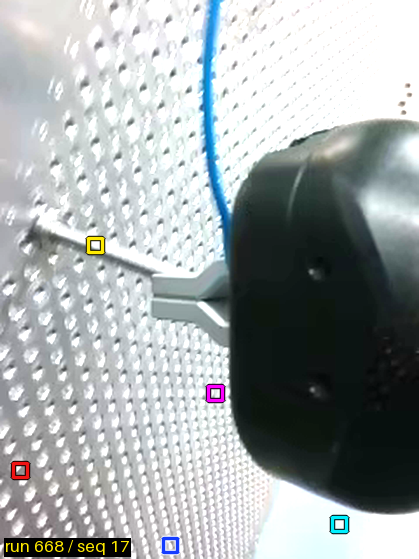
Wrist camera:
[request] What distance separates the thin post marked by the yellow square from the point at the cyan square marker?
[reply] Approximately 111.4 centimeters.
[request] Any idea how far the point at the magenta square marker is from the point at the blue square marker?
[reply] Approximately 14.8 centimeters.
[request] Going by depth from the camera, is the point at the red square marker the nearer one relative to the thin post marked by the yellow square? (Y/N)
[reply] N.
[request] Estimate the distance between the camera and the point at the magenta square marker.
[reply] Approximately 49.4 centimeters.
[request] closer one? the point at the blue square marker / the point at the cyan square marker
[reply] The point at the blue square marker.
